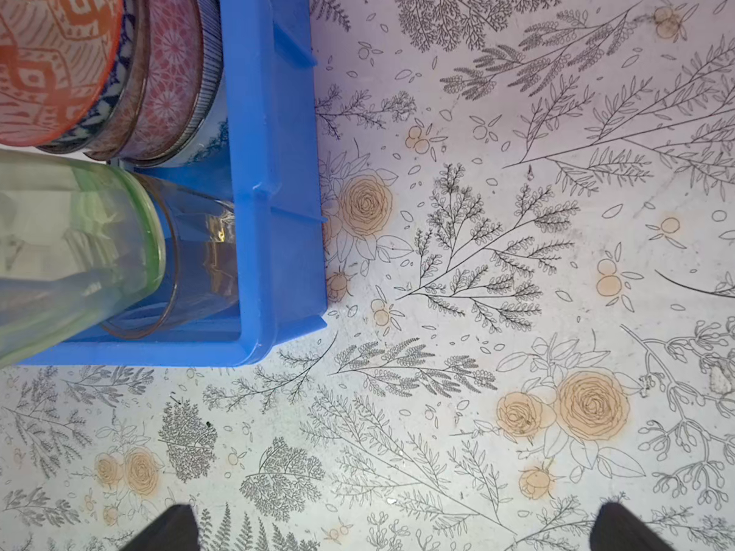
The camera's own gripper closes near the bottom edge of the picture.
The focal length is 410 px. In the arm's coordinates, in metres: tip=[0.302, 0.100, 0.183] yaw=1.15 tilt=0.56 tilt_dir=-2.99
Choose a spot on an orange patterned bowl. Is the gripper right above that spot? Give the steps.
Orange patterned bowl: at (21, 2)
Spot straight below the gripper: (478, 381)
Offset right in the image ≈ -0.234 m
Offset up in the image ≈ 0.202 m
Image right, in the arm's axes = (cos(yaw), sin(yaw)) = (cos(1.15), sin(1.15)) = (0.408, 0.913)
Image up, in the arm's axes = (-sin(yaw), cos(yaw)) = (-0.913, 0.408)
Move = offset right × image right + offset up × image up = -0.234 × (0.408, 0.913) + 0.202 × (-0.913, 0.408) = (-0.280, -0.131) m
Target = tip + move = (0.302, 0.100) + (-0.280, -0.131) = (0.022, -0.031) m
Length of the move = √((-0.280)² + (-0.131)²) = 0.309 m
Lined up (within 0.02 m)? 0.309 ≥ 0.02, so no
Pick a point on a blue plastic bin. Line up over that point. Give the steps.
Blue plastic bin: at (277, 185)
Spot straight below the gripper: (478, 381)
Offset right in the image ≈ -0.082 m
Offset up in the image ≈ 0.100 m
Image right, in the arm's axes = (cos(yaw), sin(yaw)) = (cos(1.15), sin(1.15)) = (0.408, 0.913)
Image up, in the arm's axes = (-sin(yaw), cos(yaw)) = (-0.913, 0.408)
Move = offset right × image right + offset up × image up = -0.082 × (0.408, 0.913) + 0.100 × (-0.913, 0.408) = (-0.125, -0.034) m
Target = tip + move = (0.302, 0.100) + (-0.125, -0.034) = (0.177, 0.066) m
Length of the move = √((-0.125)² + (-0.034)²) = 0.130 m
Lined up before the move (within 0.02 m)? 0.130 ≥ 0.02, so no
